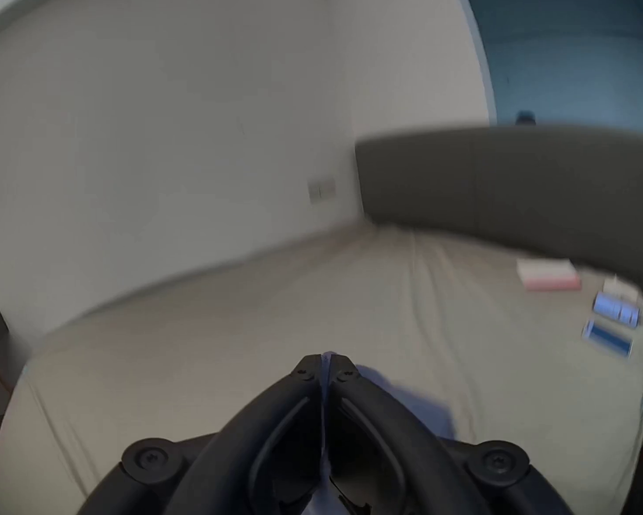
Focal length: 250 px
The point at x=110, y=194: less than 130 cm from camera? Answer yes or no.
Yes

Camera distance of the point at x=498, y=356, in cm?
38.7

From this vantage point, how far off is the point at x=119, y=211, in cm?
85.2

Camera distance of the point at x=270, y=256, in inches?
44.3

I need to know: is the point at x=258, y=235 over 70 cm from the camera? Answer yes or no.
Yes

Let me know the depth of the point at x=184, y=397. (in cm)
42.0

